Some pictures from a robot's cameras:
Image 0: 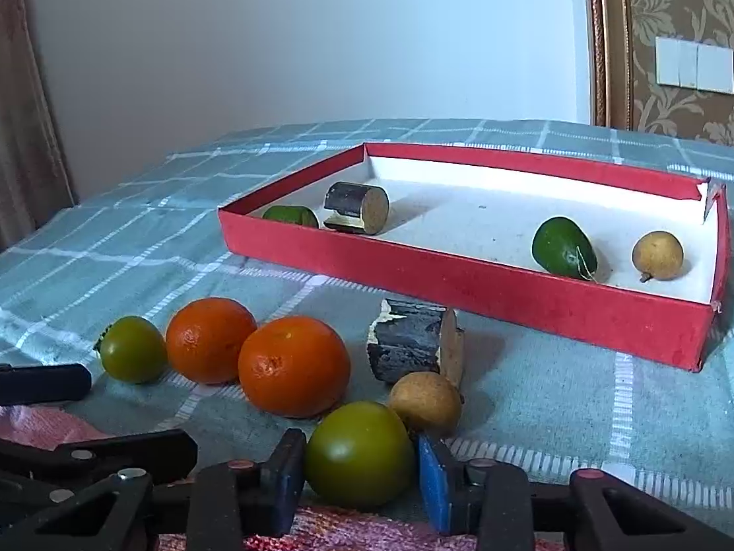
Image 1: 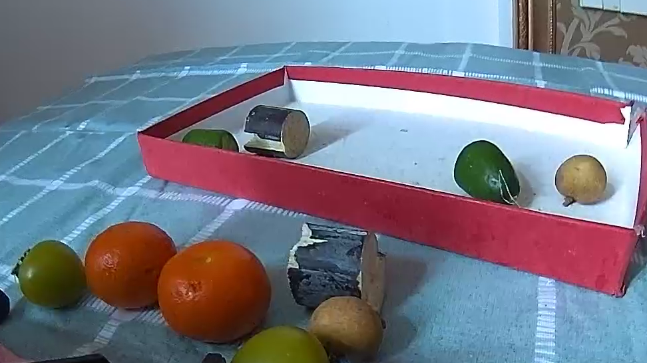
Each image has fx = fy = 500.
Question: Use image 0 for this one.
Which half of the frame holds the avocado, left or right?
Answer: right

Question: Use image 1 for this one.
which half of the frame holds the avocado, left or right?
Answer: right

